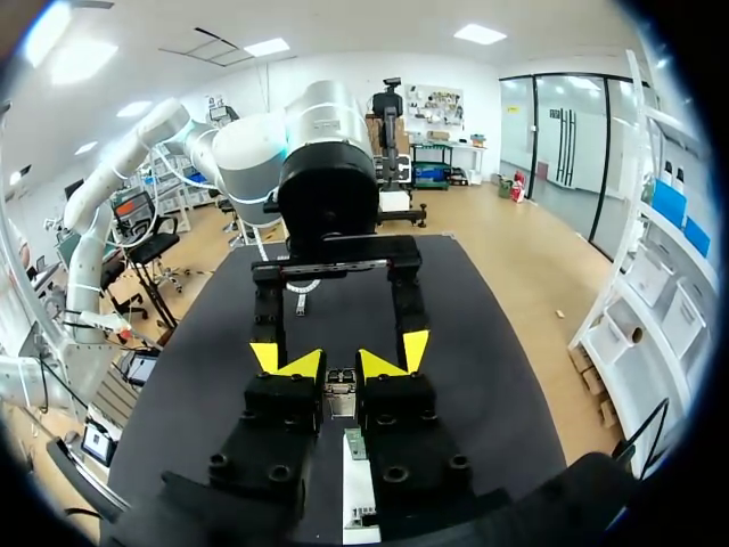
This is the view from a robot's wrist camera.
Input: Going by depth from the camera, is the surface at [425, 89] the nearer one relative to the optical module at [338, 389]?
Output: no
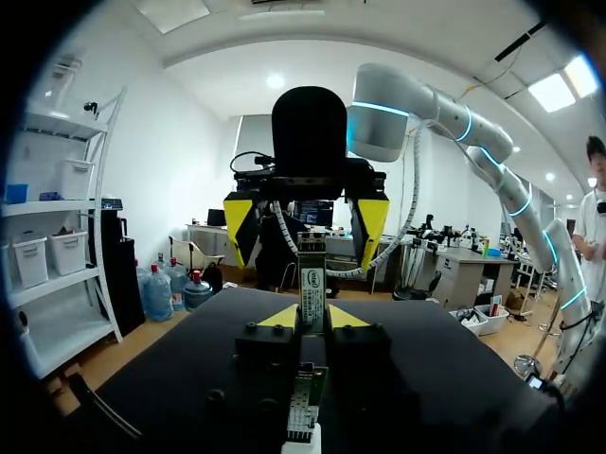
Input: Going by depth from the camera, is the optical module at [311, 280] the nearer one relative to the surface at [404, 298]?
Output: yes
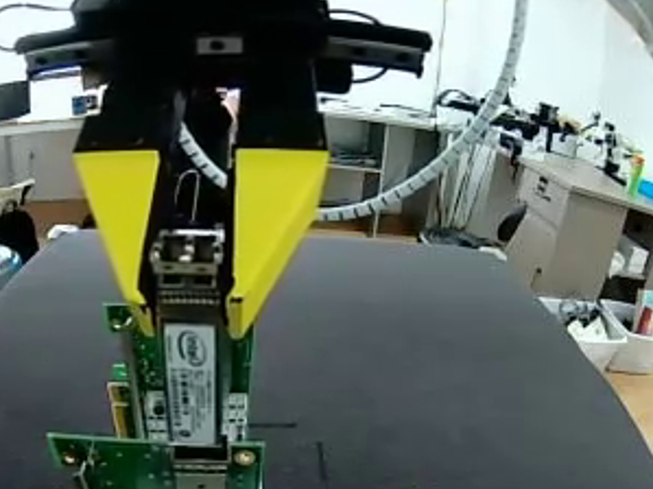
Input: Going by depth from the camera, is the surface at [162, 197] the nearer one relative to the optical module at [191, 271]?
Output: no
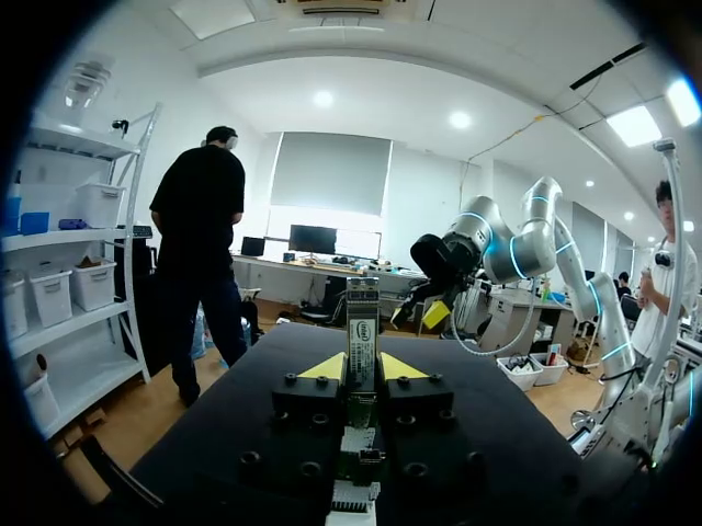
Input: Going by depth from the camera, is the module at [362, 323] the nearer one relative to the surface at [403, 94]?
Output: yes
